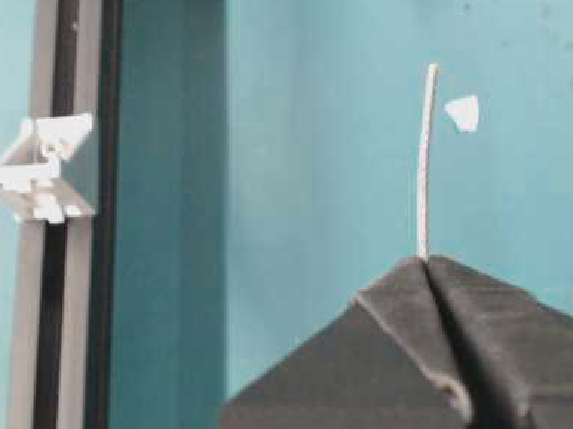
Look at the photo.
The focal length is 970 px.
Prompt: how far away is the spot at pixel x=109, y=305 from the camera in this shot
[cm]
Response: 25.9

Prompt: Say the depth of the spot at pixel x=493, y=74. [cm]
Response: 29.2

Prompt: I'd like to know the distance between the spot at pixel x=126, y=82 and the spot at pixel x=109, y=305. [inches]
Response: 3.2

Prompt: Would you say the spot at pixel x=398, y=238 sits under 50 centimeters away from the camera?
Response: yes

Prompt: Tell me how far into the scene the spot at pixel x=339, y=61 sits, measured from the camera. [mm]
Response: 301

